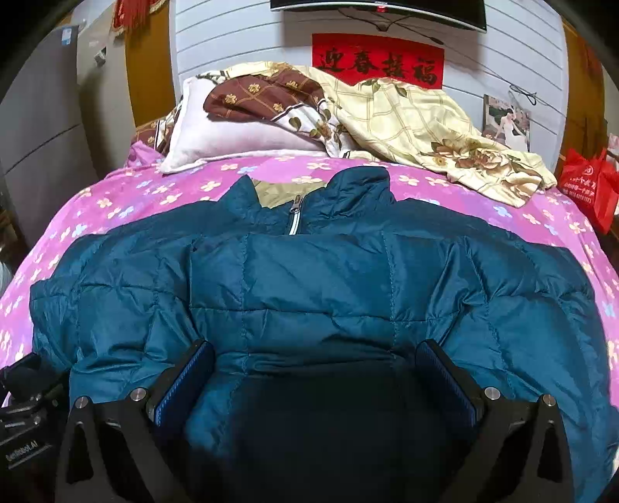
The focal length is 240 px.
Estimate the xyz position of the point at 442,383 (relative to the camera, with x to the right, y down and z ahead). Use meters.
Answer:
(0.051, 0.042, 0.076)

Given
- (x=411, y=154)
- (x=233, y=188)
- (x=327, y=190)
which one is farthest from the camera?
(x=411, y=154)

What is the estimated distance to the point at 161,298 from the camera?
0.391ft

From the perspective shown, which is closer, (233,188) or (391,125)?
(233,188)

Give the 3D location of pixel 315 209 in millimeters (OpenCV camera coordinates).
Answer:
(3, -59, 212)

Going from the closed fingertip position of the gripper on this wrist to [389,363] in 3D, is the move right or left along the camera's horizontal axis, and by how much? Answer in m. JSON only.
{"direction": "right", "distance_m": 0.040}

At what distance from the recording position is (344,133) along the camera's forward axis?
46.6 centimetres

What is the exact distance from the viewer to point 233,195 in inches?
9.99

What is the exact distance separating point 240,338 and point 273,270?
0.131ft

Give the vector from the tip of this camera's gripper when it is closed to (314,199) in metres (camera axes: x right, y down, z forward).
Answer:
(0.002, -0.107, 0.088)

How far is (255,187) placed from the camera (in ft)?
0.921

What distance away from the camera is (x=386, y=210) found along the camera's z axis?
205 mm

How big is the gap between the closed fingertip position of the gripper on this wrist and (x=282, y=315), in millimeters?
25

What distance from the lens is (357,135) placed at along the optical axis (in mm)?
453

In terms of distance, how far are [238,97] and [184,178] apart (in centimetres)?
21.9

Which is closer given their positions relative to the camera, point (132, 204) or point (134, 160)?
point (132, 204)

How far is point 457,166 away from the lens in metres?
0.474

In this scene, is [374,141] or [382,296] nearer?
[382,296]

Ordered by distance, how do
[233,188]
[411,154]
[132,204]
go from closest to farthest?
[233,188] < [132,204] < [411,154]

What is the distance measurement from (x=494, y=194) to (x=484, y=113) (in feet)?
2.011

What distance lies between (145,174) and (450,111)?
94.7 centimetres

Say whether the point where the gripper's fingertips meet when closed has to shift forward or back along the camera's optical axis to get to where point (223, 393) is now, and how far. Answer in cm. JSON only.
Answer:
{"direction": "back", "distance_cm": 3.2}

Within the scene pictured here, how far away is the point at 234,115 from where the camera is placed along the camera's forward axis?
0.429 m

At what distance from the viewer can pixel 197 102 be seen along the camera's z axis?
455 mm

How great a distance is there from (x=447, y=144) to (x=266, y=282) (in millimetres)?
688

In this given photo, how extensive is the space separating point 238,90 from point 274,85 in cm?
8.9

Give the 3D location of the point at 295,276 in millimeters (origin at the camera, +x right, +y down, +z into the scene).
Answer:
(-8, 1, 123)
